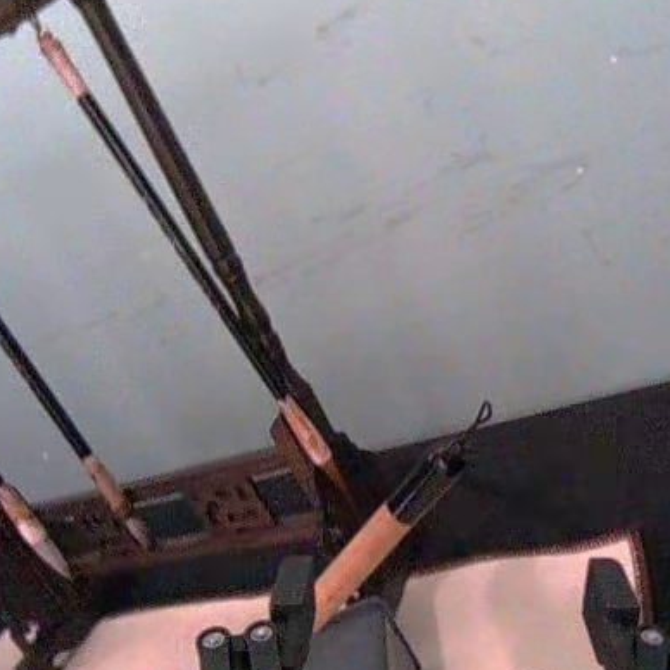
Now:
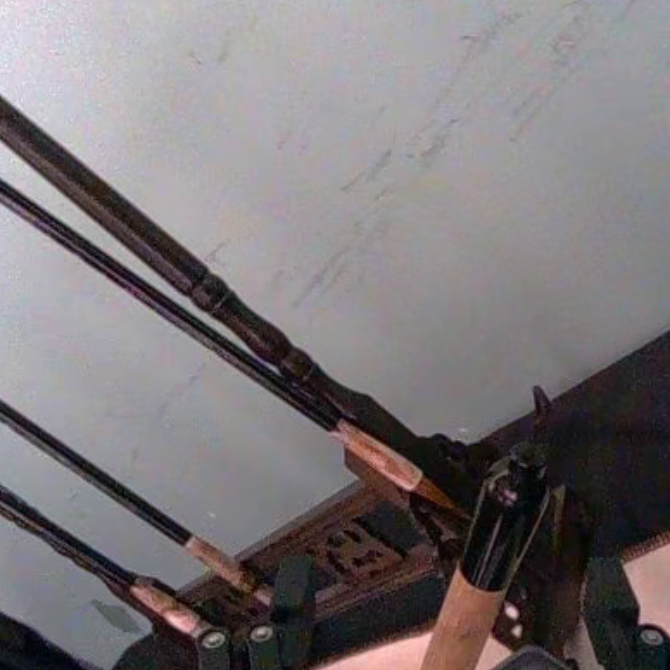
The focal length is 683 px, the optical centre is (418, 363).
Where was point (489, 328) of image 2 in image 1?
[381, 371]
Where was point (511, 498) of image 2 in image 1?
[442, 467]
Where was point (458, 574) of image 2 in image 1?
[382, 509]
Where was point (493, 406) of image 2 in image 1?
[357, 435]
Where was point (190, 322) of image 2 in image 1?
[209, 282]
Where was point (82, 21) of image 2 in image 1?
[155, 2]
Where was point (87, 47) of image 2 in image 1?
[148, 22]
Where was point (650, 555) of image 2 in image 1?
[465, 568]
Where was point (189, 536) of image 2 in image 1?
[89, 452]
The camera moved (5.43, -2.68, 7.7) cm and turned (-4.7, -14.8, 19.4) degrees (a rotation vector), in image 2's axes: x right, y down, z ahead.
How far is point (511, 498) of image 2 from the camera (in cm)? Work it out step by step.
Match in image 1: (442, 467)
Lens distortion: small
Corrected for the turn = (442, 467) rotated by (4.7, 14.8, -19.4) degrees = (646, 370)
Parallax in x = 646 - 511 = 135 px
Pixels from centre = 646 - 418 = 228 px
Depth = (focal length * move right - pixels from centre * move ahead) / parallax = (683 * 5.43 - 228 * 7.7) / 135 = (3708.69 - 1755.6) / 135 = 1953.09 / 135 = 14.5 cm
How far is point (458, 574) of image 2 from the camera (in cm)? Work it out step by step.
Match in image 1: (382, 509)
Lens distortion: small
Corrected for the turn = (382, 509) rotated by (4.7, 14.8, -19.4) degrees = (599, 429)
Parallax in y = 429 - 574 = -145 px
Pixels from centre = 429 - 363 = 66 px
Depth = (focal length * move down - pixels from centre * move ahead) / parallax = (683 * (-2.68) - 66 * 7.7) / (-145) = (-1830.44 - 508.2) / (-145) = -2338.64 / (-145) = 16.1 cm
